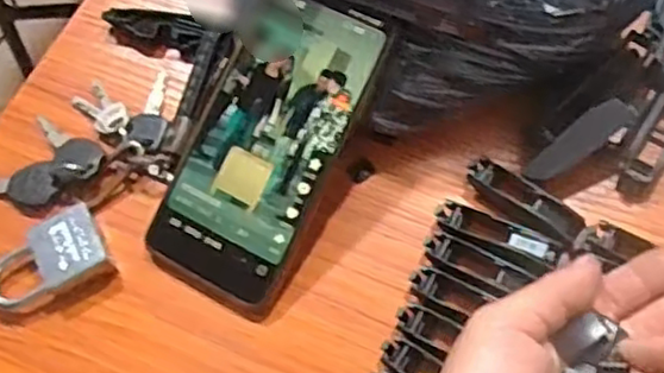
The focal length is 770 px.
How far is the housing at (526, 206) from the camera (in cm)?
40.8
